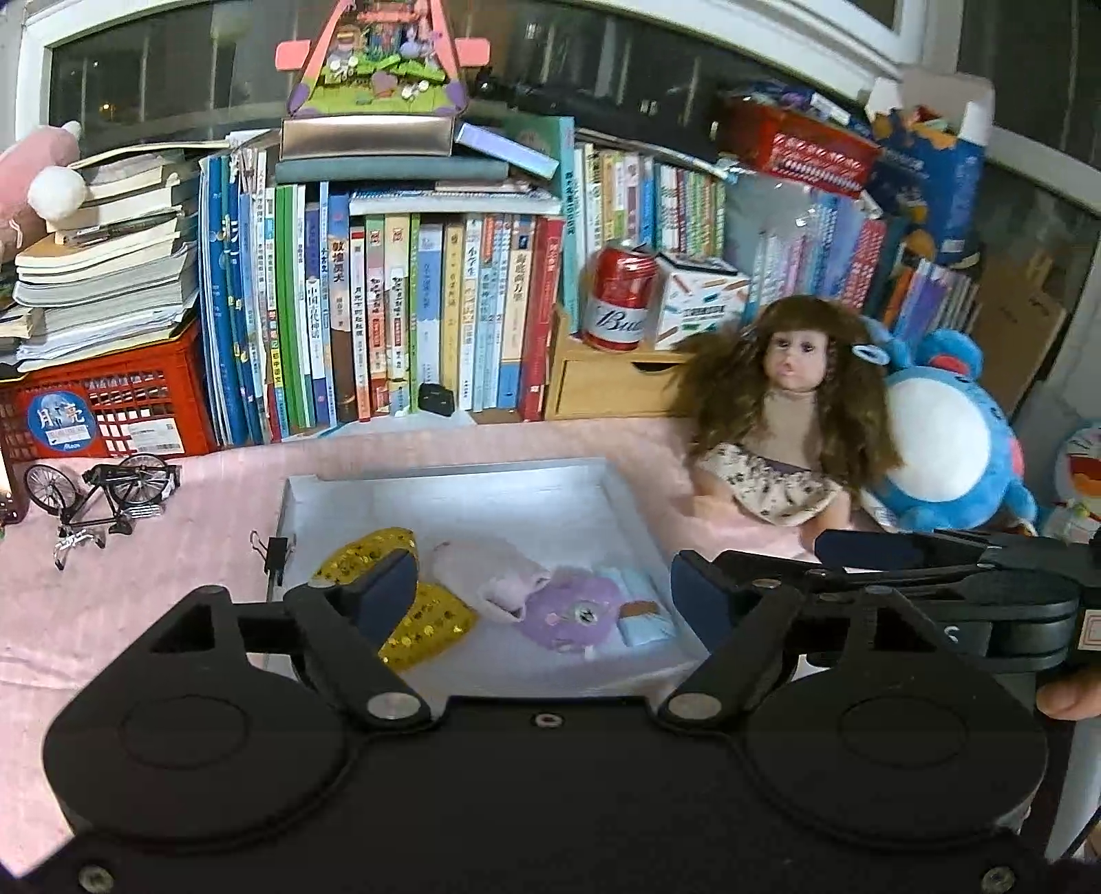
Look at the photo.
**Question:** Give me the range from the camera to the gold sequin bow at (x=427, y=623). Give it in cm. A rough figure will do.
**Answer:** It's roughly 32cm from the lens.

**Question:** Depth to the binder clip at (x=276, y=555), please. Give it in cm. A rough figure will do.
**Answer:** Estimated at 34cm.

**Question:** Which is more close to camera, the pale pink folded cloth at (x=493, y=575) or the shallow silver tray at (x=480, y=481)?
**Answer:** The pale pink folded cloth is nearer the lens.

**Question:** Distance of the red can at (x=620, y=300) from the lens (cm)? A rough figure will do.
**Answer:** I'd estimate 52cm.

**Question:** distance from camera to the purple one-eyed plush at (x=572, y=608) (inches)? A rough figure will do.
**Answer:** Somewhere near 13in.

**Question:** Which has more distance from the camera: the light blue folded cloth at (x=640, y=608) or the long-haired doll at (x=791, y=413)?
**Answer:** The long-haired doll is further away.

